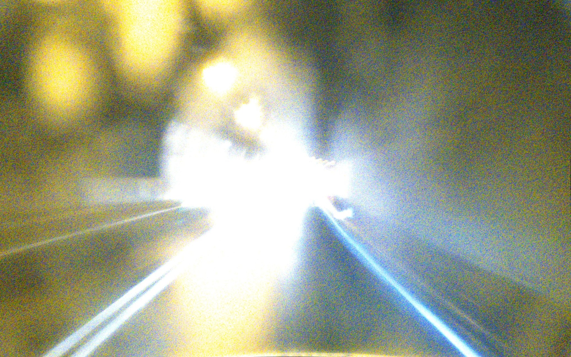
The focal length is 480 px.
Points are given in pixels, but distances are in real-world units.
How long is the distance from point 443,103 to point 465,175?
6.08 ft

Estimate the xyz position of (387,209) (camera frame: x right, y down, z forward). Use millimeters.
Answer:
(3122, 1048, 15433)

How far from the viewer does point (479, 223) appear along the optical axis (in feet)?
26.5

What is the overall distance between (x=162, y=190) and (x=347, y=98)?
37.6 ft

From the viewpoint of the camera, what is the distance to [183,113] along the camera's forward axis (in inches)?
1058

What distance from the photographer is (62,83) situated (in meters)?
18.1

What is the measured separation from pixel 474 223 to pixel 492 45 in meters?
2.82

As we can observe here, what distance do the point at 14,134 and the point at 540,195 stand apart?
54.8 ft

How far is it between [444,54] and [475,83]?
1.37 metres

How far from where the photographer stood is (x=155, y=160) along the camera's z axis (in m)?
26.5

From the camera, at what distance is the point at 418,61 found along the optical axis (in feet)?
36.1

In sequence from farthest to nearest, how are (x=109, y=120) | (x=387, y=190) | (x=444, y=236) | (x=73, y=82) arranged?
(x=109, y=120) → (x=73, y=82) → (x=387, y=190) → (x=444, y=236)

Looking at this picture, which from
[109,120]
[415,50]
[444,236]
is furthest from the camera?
[109,120]

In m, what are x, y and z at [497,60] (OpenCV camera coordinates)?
(3.20, -1.69, 7.40)

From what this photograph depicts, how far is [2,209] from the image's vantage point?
15.9 metres

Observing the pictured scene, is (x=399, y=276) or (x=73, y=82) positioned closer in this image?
(x=399, y=276)

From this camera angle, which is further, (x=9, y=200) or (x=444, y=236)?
(x=9, y=200)

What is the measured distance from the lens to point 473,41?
26.0 feet

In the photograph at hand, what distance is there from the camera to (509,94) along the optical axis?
23.4 feet

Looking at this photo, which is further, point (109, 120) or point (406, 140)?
point (109, 120)

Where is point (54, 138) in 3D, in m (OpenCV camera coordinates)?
(-9.48, -1.41, 19.32)

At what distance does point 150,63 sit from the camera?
1541cm

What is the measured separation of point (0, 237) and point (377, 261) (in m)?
8.83
